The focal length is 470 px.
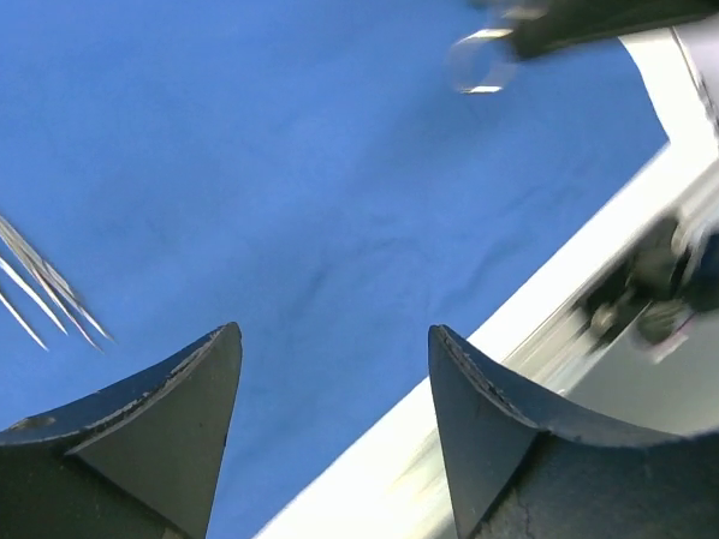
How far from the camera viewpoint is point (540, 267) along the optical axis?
521mm

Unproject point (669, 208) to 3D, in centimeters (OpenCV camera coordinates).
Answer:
(39.4, -7.8, 60.4)

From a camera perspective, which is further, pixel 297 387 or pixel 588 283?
pixel 588 283

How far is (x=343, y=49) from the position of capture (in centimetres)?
43.7

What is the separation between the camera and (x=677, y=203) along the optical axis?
24.02 inches

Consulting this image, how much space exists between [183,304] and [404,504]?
0.291 meters

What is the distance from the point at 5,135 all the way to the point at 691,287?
62.4cm

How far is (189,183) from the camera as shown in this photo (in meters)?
0.385

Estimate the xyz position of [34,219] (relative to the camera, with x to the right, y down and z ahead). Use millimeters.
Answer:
(-241, -37, 344)

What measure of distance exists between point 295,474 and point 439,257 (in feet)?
0.802

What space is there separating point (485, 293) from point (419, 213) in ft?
0.368

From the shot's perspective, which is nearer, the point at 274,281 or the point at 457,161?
the point at 274,281

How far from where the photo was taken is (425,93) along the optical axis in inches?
18.37

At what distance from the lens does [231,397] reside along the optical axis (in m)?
0.138

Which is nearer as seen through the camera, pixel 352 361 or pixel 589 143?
pixel 352 361

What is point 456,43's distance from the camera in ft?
1.576

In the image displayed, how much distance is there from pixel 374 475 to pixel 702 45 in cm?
70.0

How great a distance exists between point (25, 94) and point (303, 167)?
0.704 ft

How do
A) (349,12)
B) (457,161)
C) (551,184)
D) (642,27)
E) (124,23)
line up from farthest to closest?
1. (551,184)
2. (457,161)
3. (349,12)
4. (124,23)
5. (642,27)

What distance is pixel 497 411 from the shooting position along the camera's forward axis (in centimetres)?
8.1

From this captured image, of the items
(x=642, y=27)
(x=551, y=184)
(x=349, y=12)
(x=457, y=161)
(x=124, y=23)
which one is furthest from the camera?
(x=551, y=184)

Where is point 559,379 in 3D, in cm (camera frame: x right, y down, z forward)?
(22.8, 12.6, 53.6)

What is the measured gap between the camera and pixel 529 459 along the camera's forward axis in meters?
0.067
